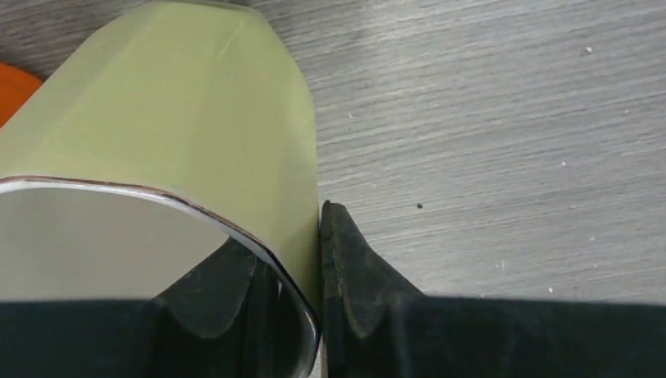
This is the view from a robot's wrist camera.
From the viewpoint of this photo, the spot at pixel [27, 46] is 20.7 cm away.
The spot at pixel [599, 114] sits 23.2 cm from the camera.
Comparing the spot at pixel [493, 240] with the spot at pixel [621, 106], the object at greater depth is the spot at pixel [493, 240].
The picture puts the spot at pixel [394, 266] at a depth of 28.0 cm.
